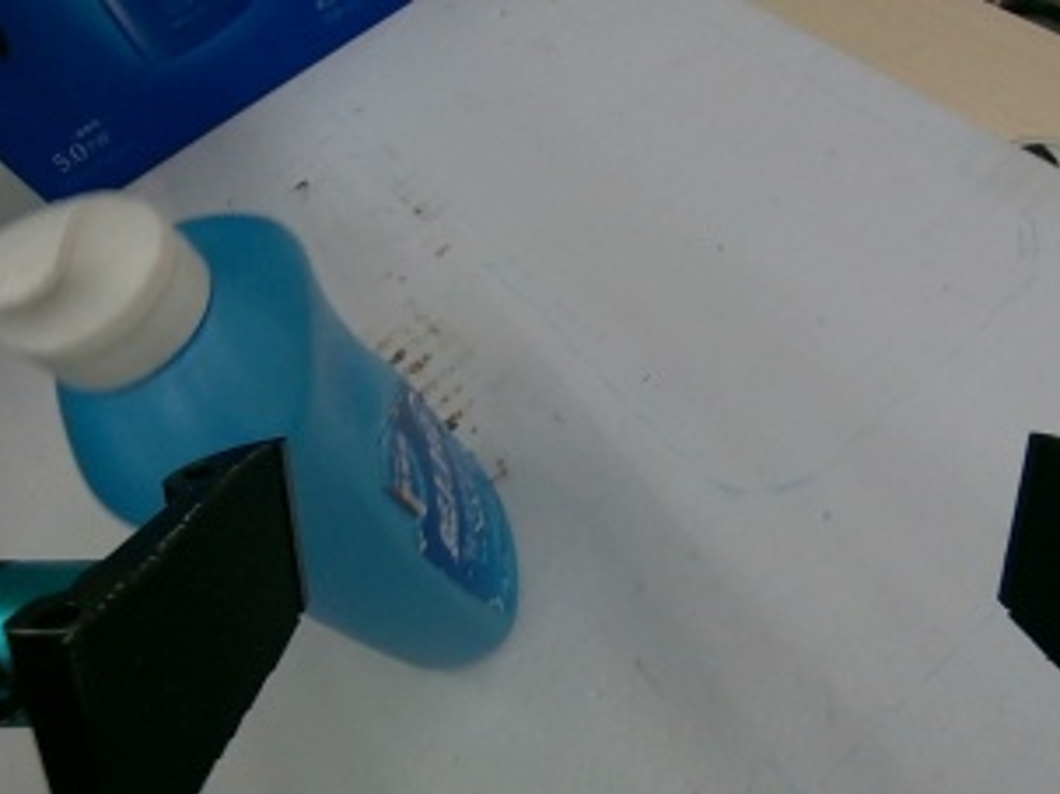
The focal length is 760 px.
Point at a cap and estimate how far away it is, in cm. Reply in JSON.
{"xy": [89, 274], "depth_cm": 12.8}
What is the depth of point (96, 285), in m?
0.128
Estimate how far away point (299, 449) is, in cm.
15.5
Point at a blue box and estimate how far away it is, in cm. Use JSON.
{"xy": [82, 82], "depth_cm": 39.1}
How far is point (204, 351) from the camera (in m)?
0.142
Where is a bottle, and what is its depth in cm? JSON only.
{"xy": [187, 334], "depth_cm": 13.9}
